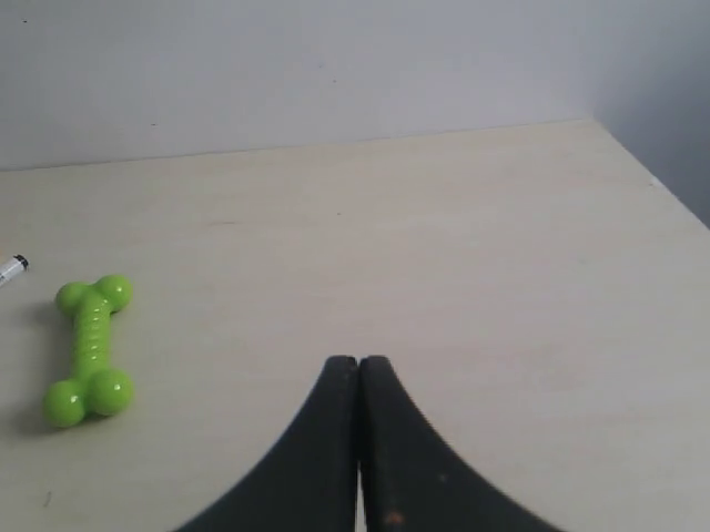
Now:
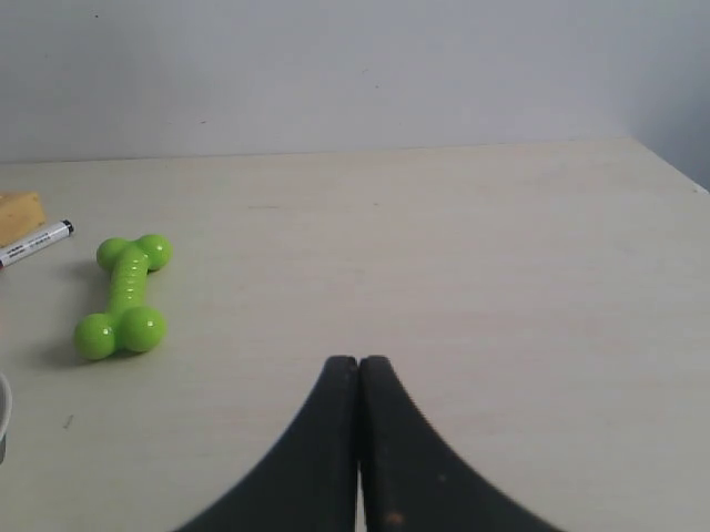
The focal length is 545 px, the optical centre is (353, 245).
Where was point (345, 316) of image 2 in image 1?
[312, 356]
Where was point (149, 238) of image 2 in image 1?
[107, 280]
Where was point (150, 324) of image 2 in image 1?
[117, 387]
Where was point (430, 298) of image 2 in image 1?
[395, 330]
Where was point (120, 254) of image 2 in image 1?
[80, 302]
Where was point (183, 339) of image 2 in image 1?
[152, 394]
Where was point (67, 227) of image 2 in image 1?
[20, 263]
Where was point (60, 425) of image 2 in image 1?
[39, 503]
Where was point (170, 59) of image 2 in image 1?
[111, 62]
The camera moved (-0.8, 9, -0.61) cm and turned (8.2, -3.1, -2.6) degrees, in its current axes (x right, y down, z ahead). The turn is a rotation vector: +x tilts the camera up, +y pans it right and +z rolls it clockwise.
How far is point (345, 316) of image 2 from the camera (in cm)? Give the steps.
In image 1: (312, 356)
Lens distortion: small
Corrected for the turn = (312, 356) rotated by (-8.2, 3.1, 2.6) degrees = (334, 438)
Disparity in y = 438 - 316 = 122 px
Pixels from centre = 438 - 245 = 193 px
Depth = (focal length * move down - pixels from centre * move ahead) / disparity = (545 * 9 - 193 * (-0.61)) / 122 = (4905 - (-117.73)) / 122 = 5022.73 / 122 = 41.2 cm
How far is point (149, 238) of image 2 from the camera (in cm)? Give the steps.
In image 1: (107, 280)
Lens distortion: small
Corrected for the turn = (107, 280) rotated by (-8.2, 3.1, 2.6) degrees = (135, 347)
Disparity in y = 347 - 238 = 109 px
Pixels from centre = 347 - 245 = 102 px
Depth = (focal length * move down - pixels from centre * move ahead) / disparity = (545 * 9 - 102 * (-0.61)) / 109 = (4905 - (-62.22)) / 109 = 4967.22 / 109 = 45.6 cm
